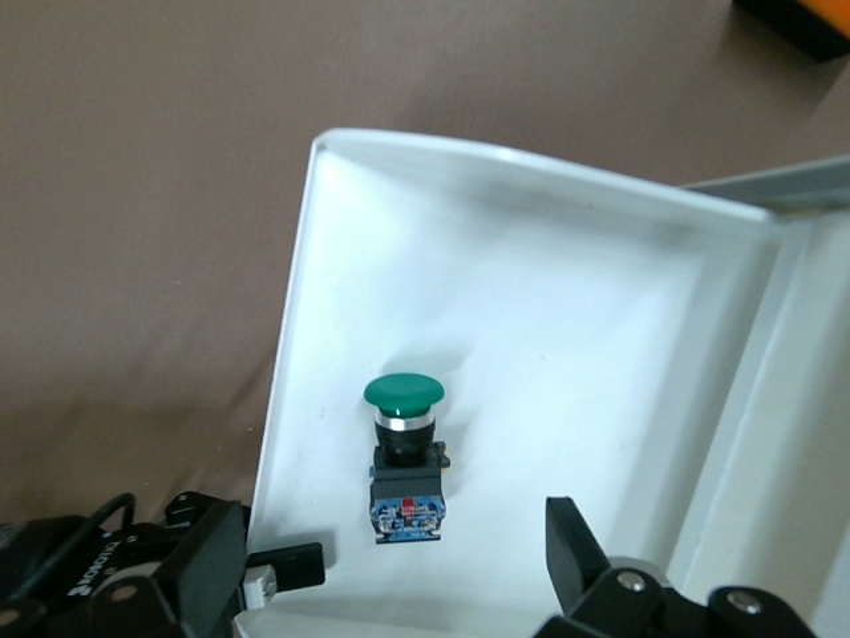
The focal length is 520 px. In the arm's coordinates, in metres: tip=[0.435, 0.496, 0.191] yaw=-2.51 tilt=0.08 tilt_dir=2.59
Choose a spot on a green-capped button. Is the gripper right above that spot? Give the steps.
Green-capped button: pixel (403, 395)
Spot straight below the gripper: (397, 418)
Gap right in the picture ≈ 0.003 m
Gap up in the picture ≈ 0.010 m
Picture right, in the arm's axes = (cos(yaw), sin(yaw)) = (cos(-2.51), sin(-2.51)) = (-0.807, -0.590)
Picture up, in the arm's axes = (-sin(yaw), cos(yaw)) = (0.590, -0.807)
Move = gap right · picture right + gap up · picture up = 0.003 · (-0.807, -0.590) + 0.010 · (0.590, -0.807) = (0.003, -0.010) m
Target = tip + move = (0.435, 0.496) + (0.003, -0.010) = (0.438, 0.486) m
Distance to move = √(0.003² + (-0.010)²) = 0.010 m
Lined up (within 0.02 m)? 0.010 < 0.02, so yes
